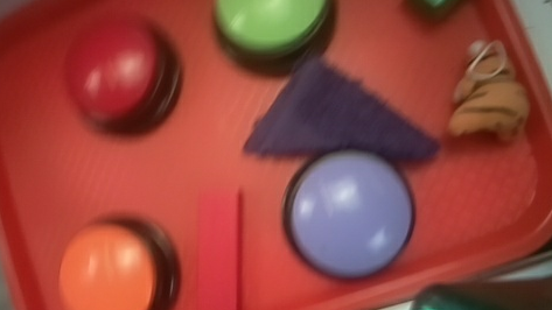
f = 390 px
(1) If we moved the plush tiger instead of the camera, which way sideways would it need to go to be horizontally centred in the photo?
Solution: Left.
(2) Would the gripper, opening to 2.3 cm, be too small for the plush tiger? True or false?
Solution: True.
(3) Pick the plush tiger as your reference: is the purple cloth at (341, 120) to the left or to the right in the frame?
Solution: Left.
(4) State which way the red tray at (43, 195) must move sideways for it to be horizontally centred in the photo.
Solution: Right.
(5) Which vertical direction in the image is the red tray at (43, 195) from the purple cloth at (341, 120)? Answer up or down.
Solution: Down.
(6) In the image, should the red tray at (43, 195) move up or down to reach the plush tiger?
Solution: Up.
